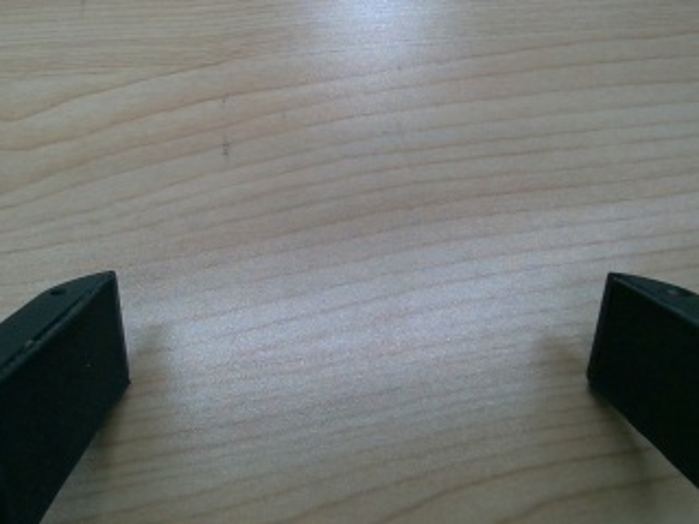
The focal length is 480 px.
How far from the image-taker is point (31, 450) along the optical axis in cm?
5.8

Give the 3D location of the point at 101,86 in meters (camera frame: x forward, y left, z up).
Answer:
(0.128, 0.070, 0.050)

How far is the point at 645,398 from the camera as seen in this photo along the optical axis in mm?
79

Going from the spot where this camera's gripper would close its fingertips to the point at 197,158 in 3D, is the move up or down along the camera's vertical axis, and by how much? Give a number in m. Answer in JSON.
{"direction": "up", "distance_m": 0.034}

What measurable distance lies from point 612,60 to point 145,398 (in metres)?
0.155

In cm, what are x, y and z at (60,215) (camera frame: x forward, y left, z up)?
(11.0, 7.0, 1.1)

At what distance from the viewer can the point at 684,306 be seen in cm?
7.4

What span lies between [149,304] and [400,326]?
5.6 cm

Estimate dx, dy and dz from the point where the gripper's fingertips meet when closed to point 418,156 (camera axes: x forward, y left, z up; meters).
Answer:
(0.010, -0.017, 0.035)

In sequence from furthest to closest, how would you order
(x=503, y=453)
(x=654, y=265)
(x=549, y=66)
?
1. (x=549, y=66)
2. (x=654, y=265)
3. (x=503, y=453)

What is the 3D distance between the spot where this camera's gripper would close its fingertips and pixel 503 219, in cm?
4.0

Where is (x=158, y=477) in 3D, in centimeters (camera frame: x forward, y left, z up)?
(8.8, 3.7, -4.1)

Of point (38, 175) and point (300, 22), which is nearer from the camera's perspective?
point (38, 175)

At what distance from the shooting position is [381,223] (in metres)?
0.115

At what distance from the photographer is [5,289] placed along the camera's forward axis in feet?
0.332

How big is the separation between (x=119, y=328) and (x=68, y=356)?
1.4cm

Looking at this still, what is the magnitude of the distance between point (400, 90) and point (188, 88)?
5.9 cm

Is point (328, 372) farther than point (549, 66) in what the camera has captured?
No

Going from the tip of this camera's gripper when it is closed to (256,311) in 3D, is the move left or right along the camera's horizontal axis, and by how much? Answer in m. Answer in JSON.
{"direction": "left", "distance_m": 0.022}

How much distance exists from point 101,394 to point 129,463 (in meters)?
0.023

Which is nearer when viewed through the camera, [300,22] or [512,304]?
[512,304]

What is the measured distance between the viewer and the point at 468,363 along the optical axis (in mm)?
102

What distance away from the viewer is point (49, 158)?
117 millimetres

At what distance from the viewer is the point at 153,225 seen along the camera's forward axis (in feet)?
0.362

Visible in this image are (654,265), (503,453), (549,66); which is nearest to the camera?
(503,453)

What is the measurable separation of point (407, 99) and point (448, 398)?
0.081m

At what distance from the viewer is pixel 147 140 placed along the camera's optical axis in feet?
0.397
